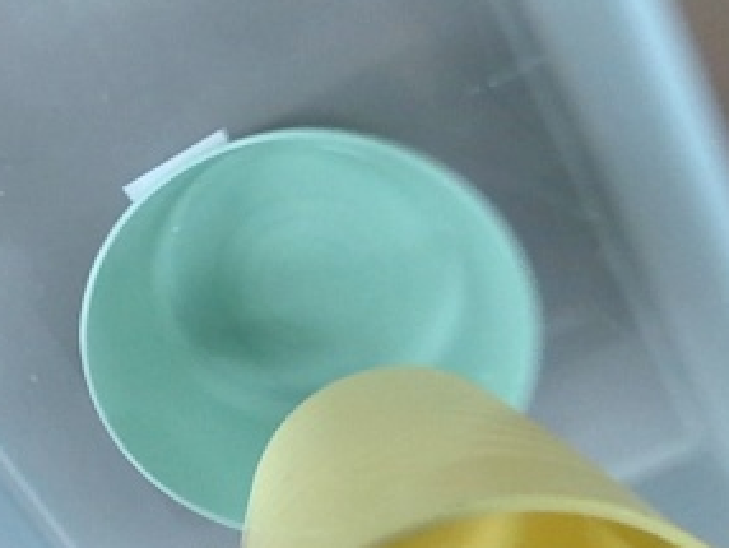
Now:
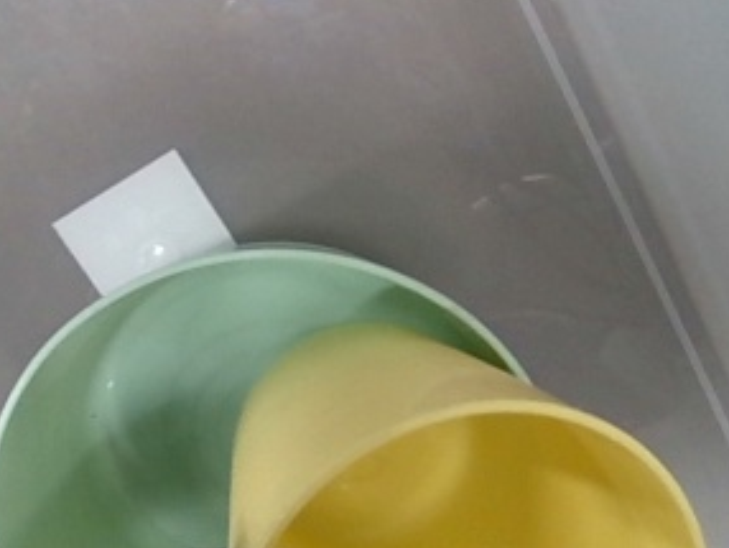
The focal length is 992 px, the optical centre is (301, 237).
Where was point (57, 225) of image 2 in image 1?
[124, 186]
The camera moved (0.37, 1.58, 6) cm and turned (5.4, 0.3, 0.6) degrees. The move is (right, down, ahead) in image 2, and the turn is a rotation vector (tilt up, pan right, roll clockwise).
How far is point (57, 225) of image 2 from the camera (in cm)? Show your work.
Same point in image 1: (124, 186)
Lens distortion: small
With the camera's turn undone = (124, 186) rotated by (-5.4, -0.3, -0.6) degrees = (119, 281)
Shift in x = 119 - 57 = 62 px
Pixels from centre = 119 - 301 = -182 px
Depth = (focal length · move right - pixels from centre · move ahead) / shift = (992 · 0.37 - (-182) · 6) / 62 = (367.04 - (-1092)) / 62 = 1459.04 / 62 = 23.5 cm
